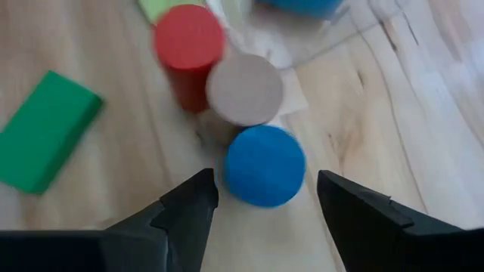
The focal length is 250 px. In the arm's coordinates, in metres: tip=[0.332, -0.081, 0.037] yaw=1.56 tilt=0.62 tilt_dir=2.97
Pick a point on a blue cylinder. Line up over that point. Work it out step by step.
Blue cylinder: pixel (265, 168)
Spot straight below the gripper: (270, 178)
Offset right in the picture ≈ -0.006 m
Offset up in the picture ≈ 0.002 m
Picture right, in the arm's axes = (cos(yaw), sin(yaw)) = (cos(1.56), sin(1.56)) = (0.011, 1.000)
Picture up, in the arm's axes = (-sin(yaw), cos(yaw)) = (-1.000, 0.011)
Move = offset right * picture right + offset up * picture up = -0.006 * (0.011, 1.000) + 0.002 * (-1.000, 0.011) = (-0.002, -0.006) m
New position = tip + move = (0.332, -0.081) + (-0.002, -0.006) = (0.330, -0.087) m
Length of the move = sqrt((-0.002)^2 + (-0.006)^2) = 0.006 m
Lined up to begin with (within 0.02 m)? 0.006 < 0.02, so yes
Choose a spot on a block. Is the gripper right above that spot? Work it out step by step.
Block: pixel (42, 131)
Spot straight below the gripper: (270, 178)
Offset right in the picture ≈ -0.115 m
Offset up in the picture ≈ 0.024 m
Picture right, in the arm's axes = (cos(yaw), sin(yaw)) = (cos(1.56), sin(1.56)) = (0.011, 1.000)
Picture up, in the arm's axes = (-sin(yaw), cos(yaw)) = (-1.000, 0.011)
Move = offset right * picture right + offset up * picture up = -0.115 * (0.011, 1.000) + 0.024 * (-1.000, 0.011) = (-0.025, -0.115) m
New position = tip + move = (0.332, -0.081) + (-0.025, -0.115) = (0.307, -0.196) m
Length of the move = sqrt((-0.025)^2 + (-0.115)^2) = 0.118 m
Lined up (within 0.02 m)? 0.118 >= 0.02, so no
